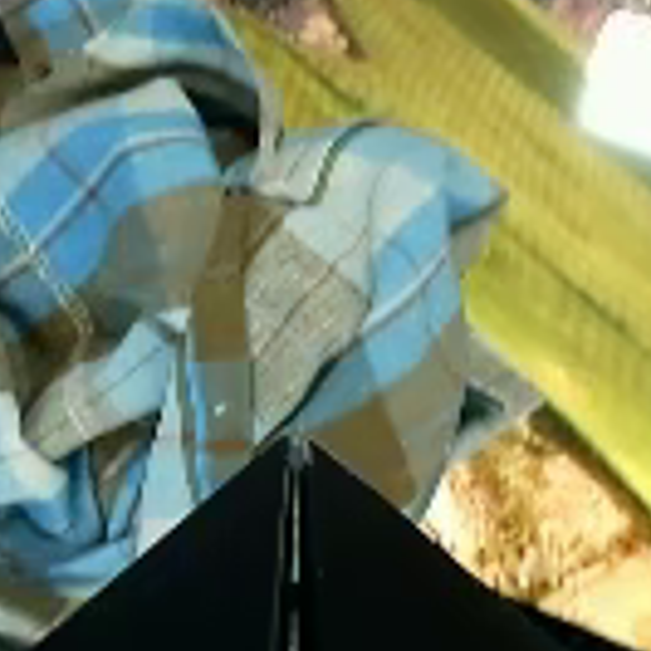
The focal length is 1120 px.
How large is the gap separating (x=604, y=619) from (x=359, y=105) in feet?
0.81

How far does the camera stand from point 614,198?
0.49 metres

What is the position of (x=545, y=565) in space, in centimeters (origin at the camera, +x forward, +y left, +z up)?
(45.9, -9.0, -9.8)

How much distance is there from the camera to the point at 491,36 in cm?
51.3

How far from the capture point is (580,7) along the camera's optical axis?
51.0 cm

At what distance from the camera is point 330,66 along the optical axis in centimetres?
52.2

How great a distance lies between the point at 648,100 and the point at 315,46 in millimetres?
152

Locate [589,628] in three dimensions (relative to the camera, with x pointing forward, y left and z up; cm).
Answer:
(44.9, -10.5, -12.1)

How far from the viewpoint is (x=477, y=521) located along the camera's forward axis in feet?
1.53

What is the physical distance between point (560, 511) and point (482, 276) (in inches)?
4.14

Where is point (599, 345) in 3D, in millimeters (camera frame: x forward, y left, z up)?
(475, -115, -8)

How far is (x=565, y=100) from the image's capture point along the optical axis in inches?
19.72

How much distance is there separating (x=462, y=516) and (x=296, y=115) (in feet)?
0.65

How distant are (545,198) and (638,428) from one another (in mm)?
107

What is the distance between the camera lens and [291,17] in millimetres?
532

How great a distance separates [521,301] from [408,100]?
10.7 centimetres

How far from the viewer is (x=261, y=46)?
0.53m

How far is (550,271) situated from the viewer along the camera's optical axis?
19.10 inches
